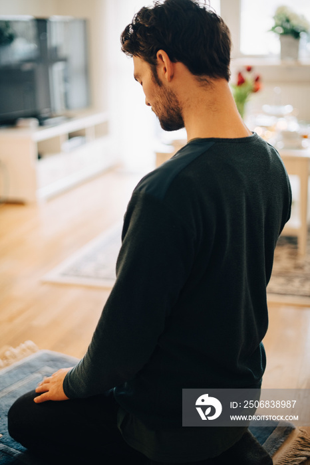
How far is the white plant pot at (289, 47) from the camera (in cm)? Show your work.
Edge pixels: (288, 35), (288, 60)
True span ≈ 21.5 cm
Span in pixels = 60 − 35 = 25 px
Focal length ≈ 530 px
Distance from the camera = focal length × true span / span in pixels = 530 × 21.5 / 25 = 455.8 cm
